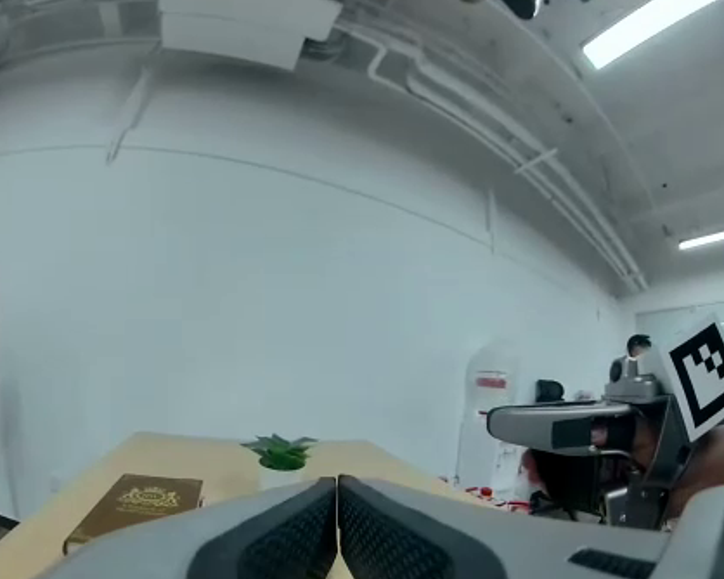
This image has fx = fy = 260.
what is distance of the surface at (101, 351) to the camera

743 millimetres.

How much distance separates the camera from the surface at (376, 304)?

1379 millimetres.

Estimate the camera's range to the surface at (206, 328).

973 millimetres.

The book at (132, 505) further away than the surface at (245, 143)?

No.

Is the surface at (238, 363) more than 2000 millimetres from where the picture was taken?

No.

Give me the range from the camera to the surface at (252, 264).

1134 millimetres.

